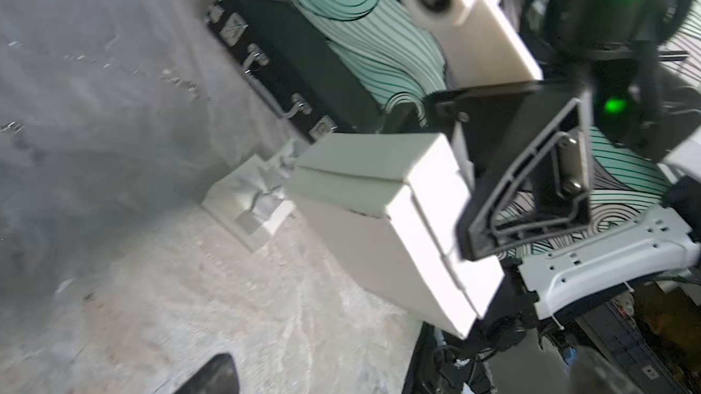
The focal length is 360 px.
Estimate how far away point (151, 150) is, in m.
0.353
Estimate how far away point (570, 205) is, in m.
0.175
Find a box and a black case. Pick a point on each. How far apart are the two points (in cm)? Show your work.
Box: pixel (379, 190), depth: about 13.1 cm
Black case: pixel (298, 74), depth: about 53.6 cm
Difference in the image plane: about 19.9 cm
Depth difference = 53.6 - 13.1 = 40.5 cm
Total distance = sqrt(difference in the image plane^2 + depth difference^2) = sqrt(19.9^2 + 40.5^2) = 45.1 cm
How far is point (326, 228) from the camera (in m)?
0.162
